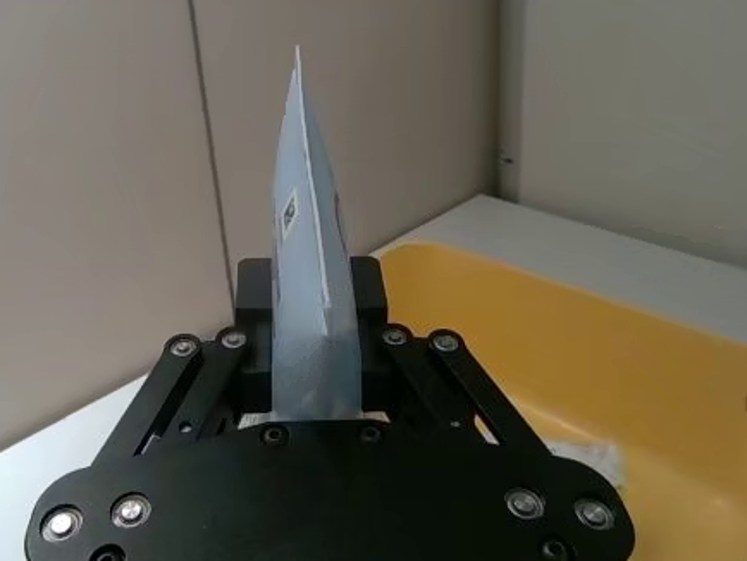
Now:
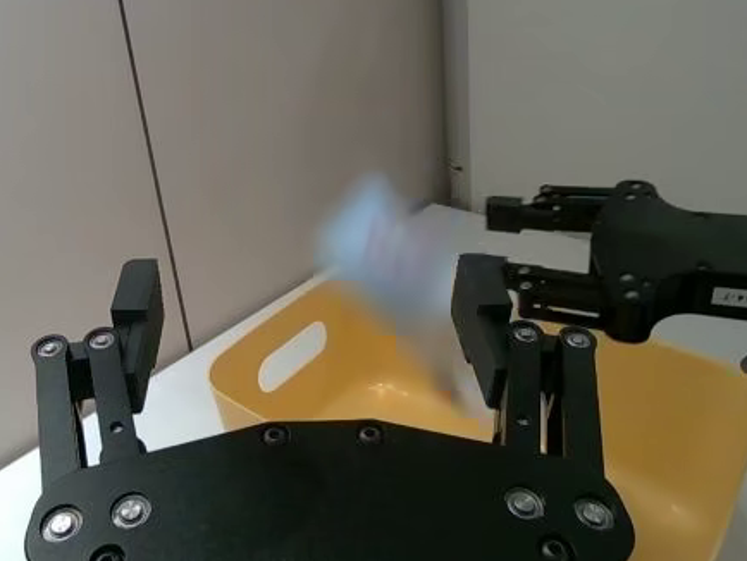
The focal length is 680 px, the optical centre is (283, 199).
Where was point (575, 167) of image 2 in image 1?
[628, 164]
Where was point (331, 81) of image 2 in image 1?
[386, 67]
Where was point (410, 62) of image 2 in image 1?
[465, 52]
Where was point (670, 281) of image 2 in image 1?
moved
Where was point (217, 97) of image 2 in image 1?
[275, 77]
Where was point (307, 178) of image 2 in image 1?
[357, 162]
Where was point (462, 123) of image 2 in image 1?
[514, 114]
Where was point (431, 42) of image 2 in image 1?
[486, 32]
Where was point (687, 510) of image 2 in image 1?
[730, 504]
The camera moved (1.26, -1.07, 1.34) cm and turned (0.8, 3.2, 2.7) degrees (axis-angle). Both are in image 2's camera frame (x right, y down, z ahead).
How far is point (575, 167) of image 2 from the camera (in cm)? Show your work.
Same point in image 1: (628, 164)
Lens distortion: small
Without the rotation = (628, 164) rotated by (-0.8, -3.2, -2.7) degrees = (580, 159)
Parallax in y = 159 - 167 = -8 px, too small to triangulate
Depth by eye: about 82.1 cm
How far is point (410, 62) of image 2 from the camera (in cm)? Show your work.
Same point in image 1: (465, 52)
Lens distortion: small
Without the rotation = (465, 52) rotated by (-0.8, -3.2, -2.7) degrees = (418, 56)
Parallax in x = 418 - 410 = 8 px, too small to triangulate
Depth by eye: about 87.2 cm
